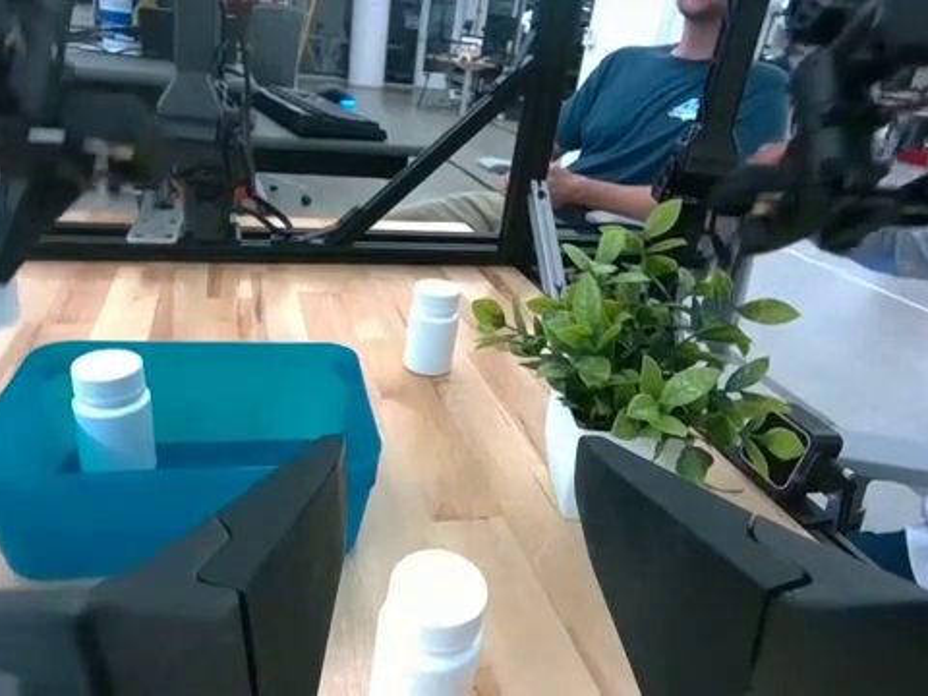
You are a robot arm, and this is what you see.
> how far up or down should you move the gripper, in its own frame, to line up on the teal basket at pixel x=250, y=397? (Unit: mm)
down by 114
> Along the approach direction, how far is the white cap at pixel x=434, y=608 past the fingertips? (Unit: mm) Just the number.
79
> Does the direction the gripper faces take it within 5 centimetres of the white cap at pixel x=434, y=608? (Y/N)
N
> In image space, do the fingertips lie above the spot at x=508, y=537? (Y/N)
Y
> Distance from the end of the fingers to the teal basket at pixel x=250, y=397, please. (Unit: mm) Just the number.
330
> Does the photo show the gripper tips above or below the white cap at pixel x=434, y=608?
above
